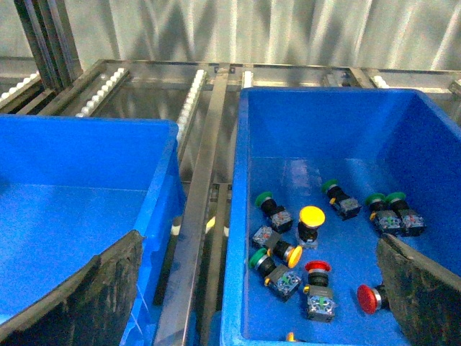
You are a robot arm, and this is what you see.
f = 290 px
[request] Determine the vector, in mm, from the camera's origin to the red-capped button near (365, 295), with components along x right, y down, z forward.
[reply] (184, 162, 392)
